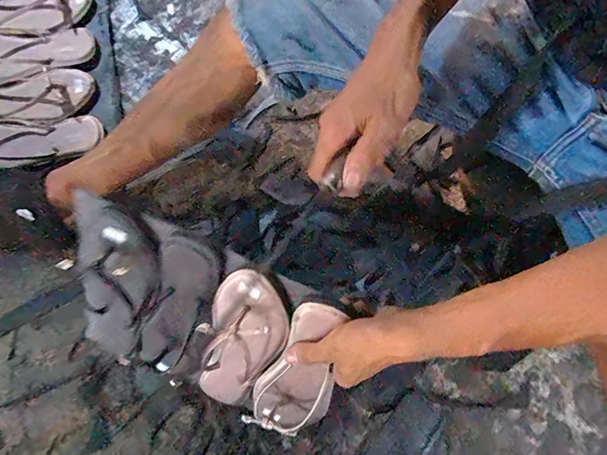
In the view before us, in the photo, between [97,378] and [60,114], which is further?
[60,114]

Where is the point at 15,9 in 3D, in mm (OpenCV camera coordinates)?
(-489, -372, 640)

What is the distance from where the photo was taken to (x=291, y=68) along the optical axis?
1.446 feet

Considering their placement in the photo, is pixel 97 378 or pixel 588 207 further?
pixel 97 378

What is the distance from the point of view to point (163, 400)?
541mm

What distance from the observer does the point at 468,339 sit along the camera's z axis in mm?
306

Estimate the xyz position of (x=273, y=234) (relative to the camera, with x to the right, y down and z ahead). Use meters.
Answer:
(-0.047, 0.012, 0.582)

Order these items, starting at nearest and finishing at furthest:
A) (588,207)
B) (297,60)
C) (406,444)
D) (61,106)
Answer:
(588,207) < (297,60) < (406,444) < (61,106)

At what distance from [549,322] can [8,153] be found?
76.0 centimetres

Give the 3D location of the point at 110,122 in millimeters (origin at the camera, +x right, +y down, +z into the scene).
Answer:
(-324, -177, 626)

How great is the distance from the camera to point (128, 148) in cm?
51.7

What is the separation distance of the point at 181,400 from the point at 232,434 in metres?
0.089

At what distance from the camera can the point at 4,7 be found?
2.129ft

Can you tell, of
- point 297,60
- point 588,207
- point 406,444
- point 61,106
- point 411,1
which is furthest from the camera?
point 61,106

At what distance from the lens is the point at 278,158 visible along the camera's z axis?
2.007ft

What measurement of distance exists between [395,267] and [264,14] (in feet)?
1.299

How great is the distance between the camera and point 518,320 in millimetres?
296

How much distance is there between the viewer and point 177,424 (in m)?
0.534

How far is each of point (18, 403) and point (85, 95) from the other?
1.592 feet

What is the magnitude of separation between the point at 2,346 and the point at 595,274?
0.744 meters

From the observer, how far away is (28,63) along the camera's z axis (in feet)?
2.061

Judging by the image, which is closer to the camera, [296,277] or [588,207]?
[588,207]

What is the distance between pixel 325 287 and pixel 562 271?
0.336 meters
